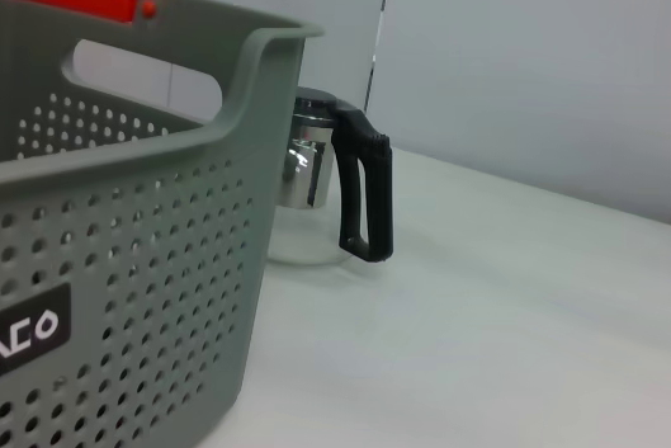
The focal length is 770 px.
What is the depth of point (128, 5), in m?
0.416
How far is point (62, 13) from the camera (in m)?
0.433
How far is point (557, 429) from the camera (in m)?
0.427
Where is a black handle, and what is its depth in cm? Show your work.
Pixel: (357, 140)
Edges: (361, 110), (364, 259)
Apparent size = √((364 − 361)² + (259 − 110)²) = 149 px
Actual size ≈ 10.6 cm
Depth = focal length × actual size / apparent size = 770 × 10.6 / 149 = 54.8 cm
